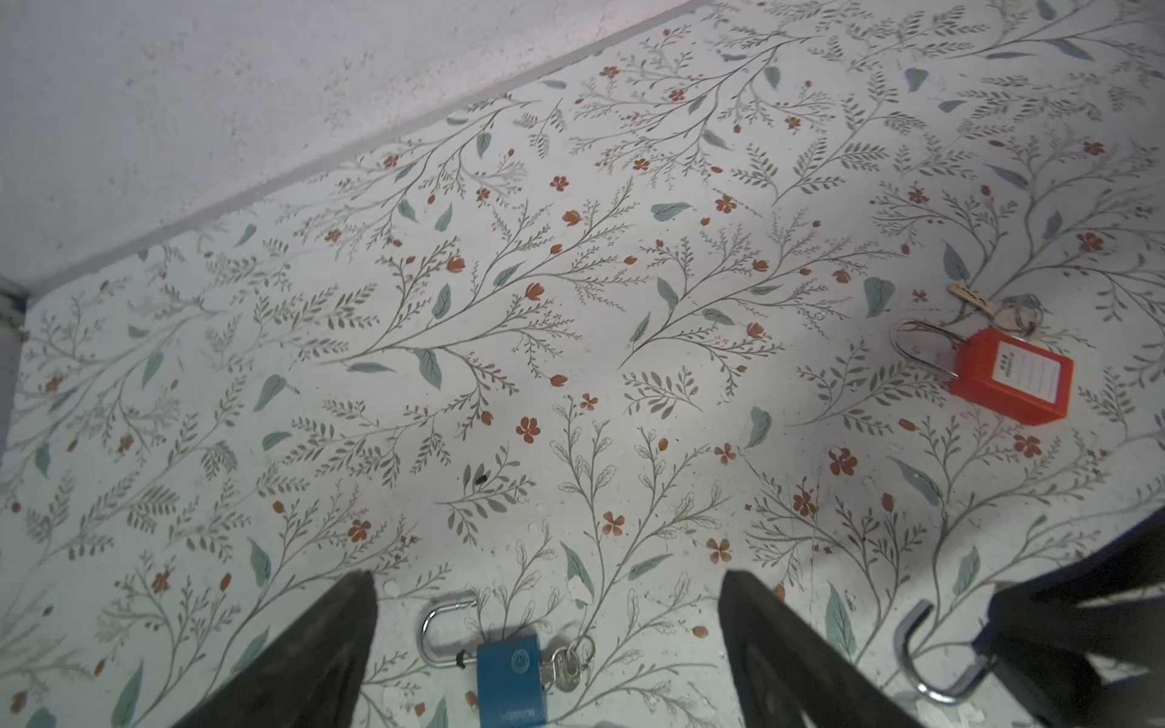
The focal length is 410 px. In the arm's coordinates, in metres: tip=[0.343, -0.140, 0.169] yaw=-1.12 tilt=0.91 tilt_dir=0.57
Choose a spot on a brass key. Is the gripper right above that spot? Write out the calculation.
Brass key: at (971, 299)
Where the gripper would land: (582, 574)
Offset right in the picture ≈ 0.272 m
Offset up in the picture ≈ 0.157 m
Picture right, in the arm's axes = (cos(yaw), sin(yaw)) = (cos(-1.12), sin(-1.12)) = (0.436, -0.900)
Picture up, in the arm's axes = (-sin(yaw), cos(yaw)) = (0.900, 0.436)
Move = offset right × picture right + offset up × picture up = 0.272 × (0.436, -0.900) + 0.157 × (0.900, 0.436) = (0.260, -0.176) m
Goal = tip + move = (0.343, -0.140) + (0.260, -0.176) = (0.603, -0.316) m
Length of the move = √(0.260² + (-0.176)²) = 0.314 m
Lined up (within 0.02 m)? 0.314 ≥ 0.02, so no
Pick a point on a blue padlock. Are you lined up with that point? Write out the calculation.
Blue padlock: at (507, 677)
Where the gripper would land: (582, 574)
Offset right in the picture ≈ -0.041 m
Offset up in the picture ≈ -0.046 m
Picture right, in the arm's axes = (cos(yaw), sin(yaw)) = (cos(-1.12), sin(-1.12)) = (0.436, -0.900)
Picture up, in the arm's axes = (-sin(yaw), cos(yaw)) = (0.900, 0.436)
Move = offset right × picture right + offset up × picture up = -0.041 × (0.436, -0.900) + (-0.046) × (0.900, 0.436) = (-0.059, 0.017) m
Goal = tip + move = (0.343, -0.140) + (-0.059, 0.017) = (0.284, -0.123) m
Length of the move = √((-0.059)² + 0.017²) = 0.061 m
Lined up (within 0.02 m)? 0.061 ≥ 0.02, so no
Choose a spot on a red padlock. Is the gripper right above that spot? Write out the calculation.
Red padlock: at (1009, 384)
Where the gripper would land: (582, 574)
Offset right in the picture ≈ 0.253 m
Offset up in the picture ≈ 0.094 m
Picture right, in the arm's axes = (cos(yaw), sin(yaw)) = (cos(-1.12), sin(-1.12)) = (0.436, -0.900)
Picture up, in the arm's axes = (-sin(yaw), cos(yaw)) = (0.900, 0.436)
Move = offset right × picture right + offset up × picture up = 0.253 × (0.436, -0.900) + 0.094 × (0.900, 0.436) = (0.195, -0.187) m
Goal = tip + move = (0.343, -0.140) + (0.195, -0.187) = (0.538, -0.327) m
Length of the move = √(0.195² + (-0.187)²) = 0.270 m
Lined up (within 0.02 m)? 0.270 ≥ 0.02, so no
